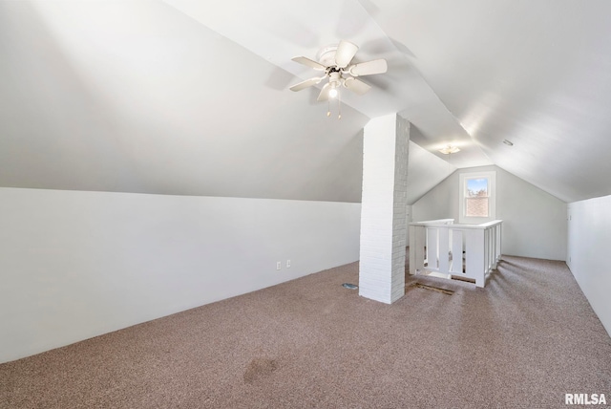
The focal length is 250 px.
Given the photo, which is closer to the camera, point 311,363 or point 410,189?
point 311,363

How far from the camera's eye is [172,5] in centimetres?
164

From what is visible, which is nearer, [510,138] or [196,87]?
[196,87]

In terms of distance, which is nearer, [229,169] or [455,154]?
[229,169]

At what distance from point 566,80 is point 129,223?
11.6 ft

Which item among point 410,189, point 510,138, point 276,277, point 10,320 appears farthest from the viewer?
point 410,189

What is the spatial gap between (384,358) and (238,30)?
2874 millimetres

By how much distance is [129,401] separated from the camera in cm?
167

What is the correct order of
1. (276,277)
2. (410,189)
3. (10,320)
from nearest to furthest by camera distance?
(10,320) → (276,277) → (410,189)

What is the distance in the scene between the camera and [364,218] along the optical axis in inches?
144

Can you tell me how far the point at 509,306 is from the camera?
326 cm

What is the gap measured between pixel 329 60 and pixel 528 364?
297 centimetres

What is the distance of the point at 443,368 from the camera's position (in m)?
2.01

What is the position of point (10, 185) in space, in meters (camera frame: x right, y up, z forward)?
(-2.40, 0.15, 2.05)

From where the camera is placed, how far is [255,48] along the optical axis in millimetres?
2084

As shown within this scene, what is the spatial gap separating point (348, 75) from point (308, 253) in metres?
3.20

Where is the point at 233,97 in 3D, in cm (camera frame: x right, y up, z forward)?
(-68, 101, 238)

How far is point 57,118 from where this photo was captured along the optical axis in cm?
184

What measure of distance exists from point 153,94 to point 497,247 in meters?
6.97

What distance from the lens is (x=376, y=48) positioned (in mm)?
2010

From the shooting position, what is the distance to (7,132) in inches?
69.2

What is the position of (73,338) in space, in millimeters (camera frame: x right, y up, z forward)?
(-2164, -1254, 2352)

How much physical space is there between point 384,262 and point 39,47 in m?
3.70
